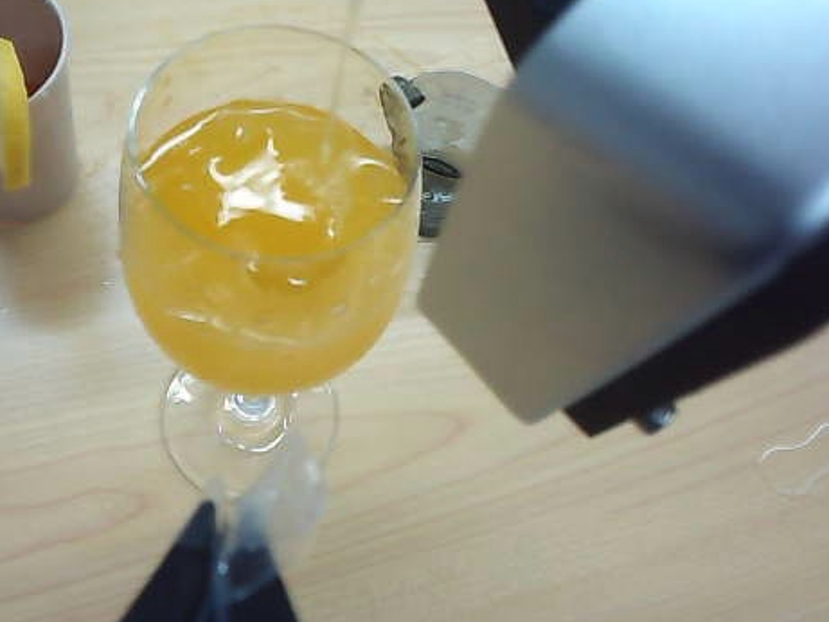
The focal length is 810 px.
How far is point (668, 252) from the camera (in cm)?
7.1
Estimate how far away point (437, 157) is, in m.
0.378
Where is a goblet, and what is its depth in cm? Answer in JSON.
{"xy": [267, 227], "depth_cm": 18.7}
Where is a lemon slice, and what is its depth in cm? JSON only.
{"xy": [9, 106], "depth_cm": 27.1}
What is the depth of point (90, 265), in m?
0.373
